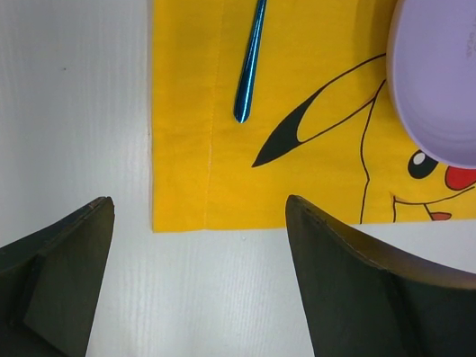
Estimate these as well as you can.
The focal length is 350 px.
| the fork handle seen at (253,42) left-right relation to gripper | right |
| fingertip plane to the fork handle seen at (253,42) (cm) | 12 |
